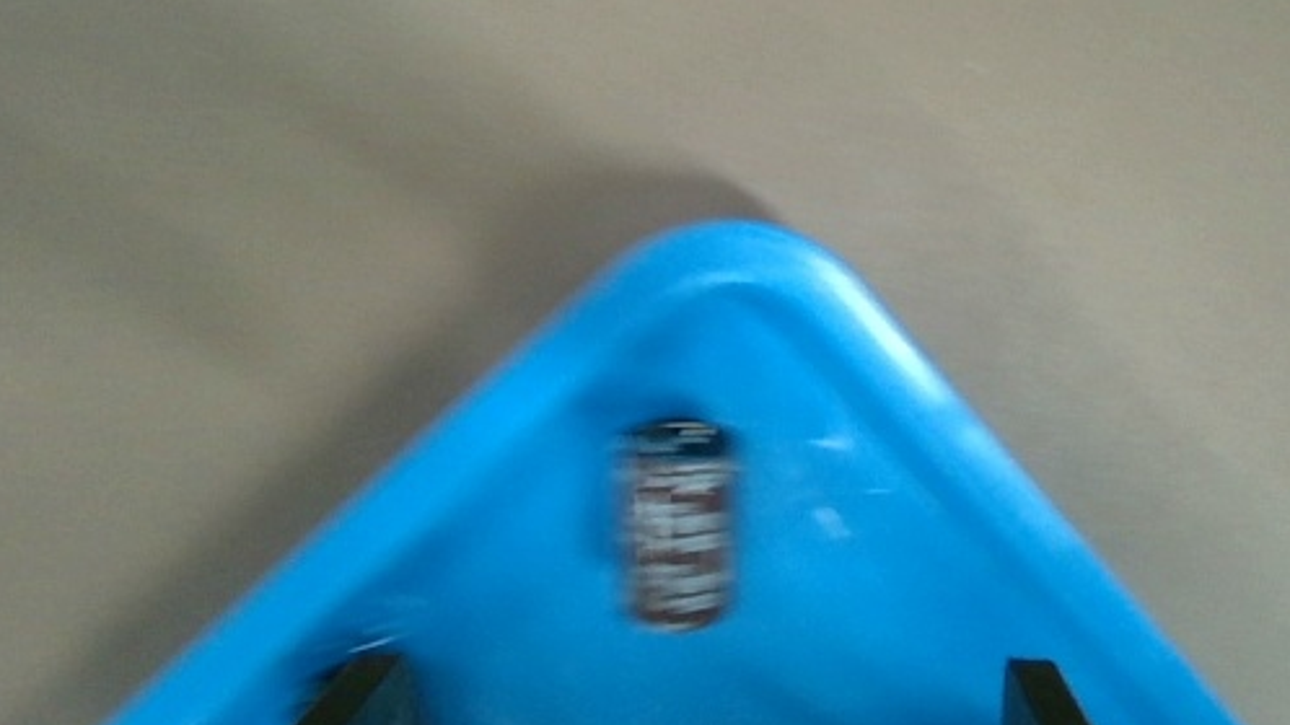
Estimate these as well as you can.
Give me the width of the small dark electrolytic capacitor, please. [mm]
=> 27 mm
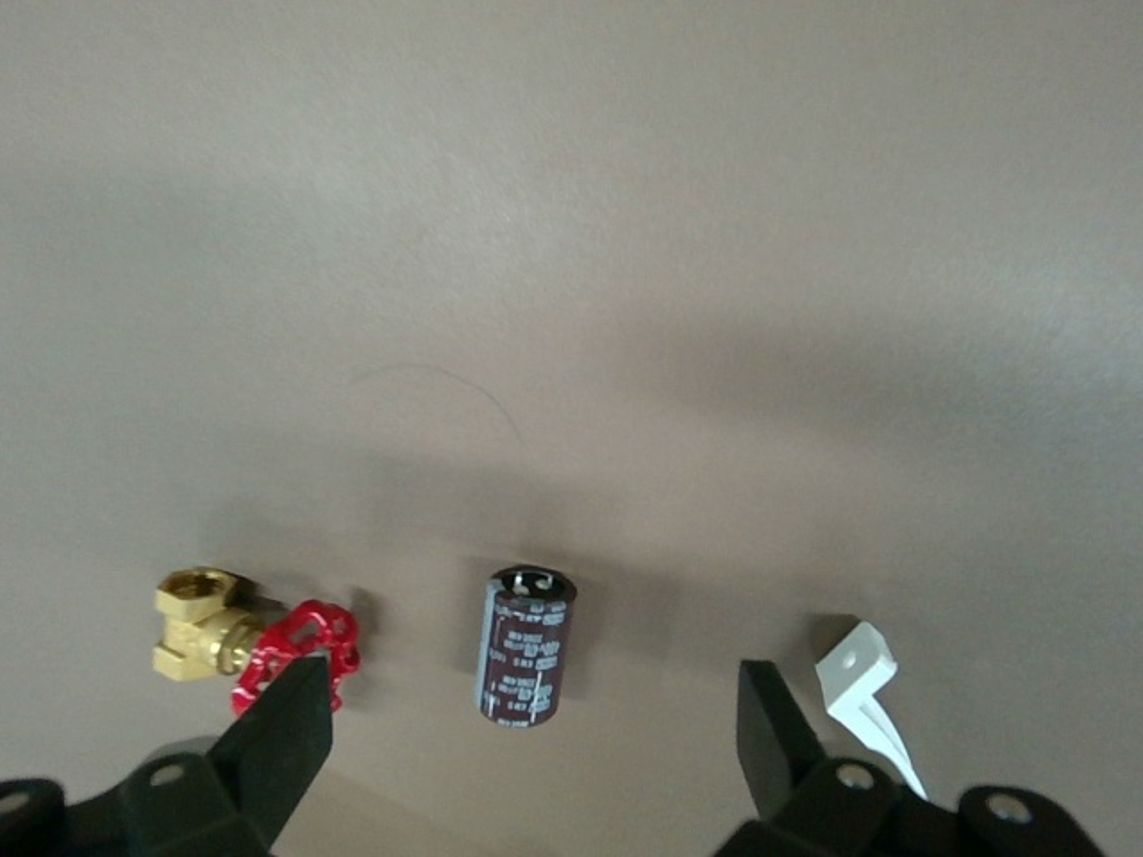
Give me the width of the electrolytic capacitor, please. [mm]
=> 28 mm
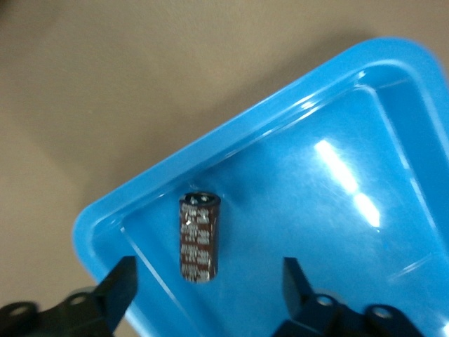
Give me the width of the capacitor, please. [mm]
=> 26 mm
